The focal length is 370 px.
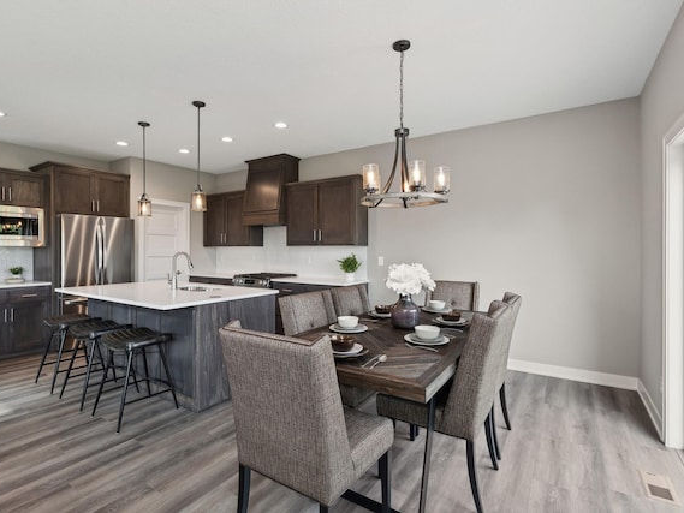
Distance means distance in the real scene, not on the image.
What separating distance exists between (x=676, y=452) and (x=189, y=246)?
619 cm

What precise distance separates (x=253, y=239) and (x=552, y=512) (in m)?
4.92

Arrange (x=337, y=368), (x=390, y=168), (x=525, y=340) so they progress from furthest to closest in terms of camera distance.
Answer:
(x=390, y=168) → (x=525, y=340) → (x=337, y=368)

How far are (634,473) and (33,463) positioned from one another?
3.48 meters

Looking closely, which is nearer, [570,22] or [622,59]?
[570,22]

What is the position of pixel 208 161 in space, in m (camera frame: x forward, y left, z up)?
(5.69, 2.06, 1.46)

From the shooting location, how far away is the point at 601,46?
2.57 m

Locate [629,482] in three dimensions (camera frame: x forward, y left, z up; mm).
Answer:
(2094, -1558, -1229)

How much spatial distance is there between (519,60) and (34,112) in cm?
440

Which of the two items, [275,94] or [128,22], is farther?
[275,94]

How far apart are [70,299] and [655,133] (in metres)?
5.98

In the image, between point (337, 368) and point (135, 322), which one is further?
point (135, 322)

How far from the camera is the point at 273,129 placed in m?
4.20

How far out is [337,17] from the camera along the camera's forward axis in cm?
221

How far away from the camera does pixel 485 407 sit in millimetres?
1910

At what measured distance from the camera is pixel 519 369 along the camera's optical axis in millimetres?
3916

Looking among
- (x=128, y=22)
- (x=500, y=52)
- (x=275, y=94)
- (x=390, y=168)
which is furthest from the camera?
(x=390, y=168)

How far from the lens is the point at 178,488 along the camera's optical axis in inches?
76.9

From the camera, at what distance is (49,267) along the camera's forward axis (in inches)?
178

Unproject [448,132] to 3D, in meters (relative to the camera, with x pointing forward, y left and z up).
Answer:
(4.31, -1.21, 1.41)

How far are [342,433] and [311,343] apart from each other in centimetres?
39

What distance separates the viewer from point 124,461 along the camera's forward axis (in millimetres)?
2184

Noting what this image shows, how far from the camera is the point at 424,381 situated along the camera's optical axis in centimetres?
149
